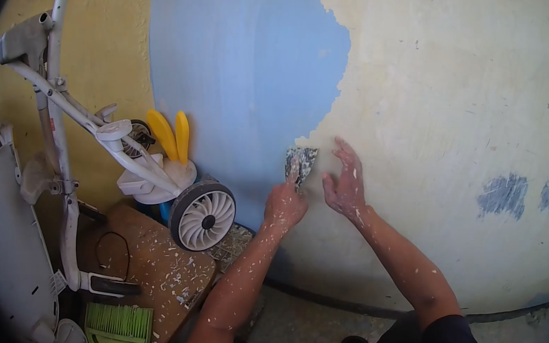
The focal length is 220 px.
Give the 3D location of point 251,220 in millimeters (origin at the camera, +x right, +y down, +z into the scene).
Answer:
(-81, 168, 729)

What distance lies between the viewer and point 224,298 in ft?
1.030

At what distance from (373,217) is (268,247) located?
21.0 centimetres

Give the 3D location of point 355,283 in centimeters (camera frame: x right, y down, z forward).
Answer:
(27.7, 40.4, 65.8)

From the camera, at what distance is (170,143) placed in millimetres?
673

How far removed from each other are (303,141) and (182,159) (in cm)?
42.0

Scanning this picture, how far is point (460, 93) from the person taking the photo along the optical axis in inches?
10.84

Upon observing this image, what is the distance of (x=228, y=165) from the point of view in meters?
0.638

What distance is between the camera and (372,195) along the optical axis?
473 mm

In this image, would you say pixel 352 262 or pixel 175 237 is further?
pixel 352 262

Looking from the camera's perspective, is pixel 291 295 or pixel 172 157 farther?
pixel 291 295

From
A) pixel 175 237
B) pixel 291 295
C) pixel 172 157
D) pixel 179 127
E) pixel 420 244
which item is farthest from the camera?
pixel 291 295

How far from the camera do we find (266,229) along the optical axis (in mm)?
394

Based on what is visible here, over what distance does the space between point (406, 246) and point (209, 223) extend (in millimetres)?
345

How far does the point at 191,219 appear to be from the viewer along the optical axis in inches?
12.54

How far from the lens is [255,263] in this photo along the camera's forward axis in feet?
1.167

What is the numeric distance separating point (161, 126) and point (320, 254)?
0.680 metres

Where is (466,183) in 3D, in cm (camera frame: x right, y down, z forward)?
(43.1, 3.5, 34.2)

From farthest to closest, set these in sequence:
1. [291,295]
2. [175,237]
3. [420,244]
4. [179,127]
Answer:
[291,295], [179,127], [420,244], [175,237]

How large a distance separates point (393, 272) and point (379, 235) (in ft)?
0.258

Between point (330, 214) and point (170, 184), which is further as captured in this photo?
point (330, 214)

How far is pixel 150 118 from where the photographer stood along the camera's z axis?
644 mm

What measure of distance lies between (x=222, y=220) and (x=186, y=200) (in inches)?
3.54
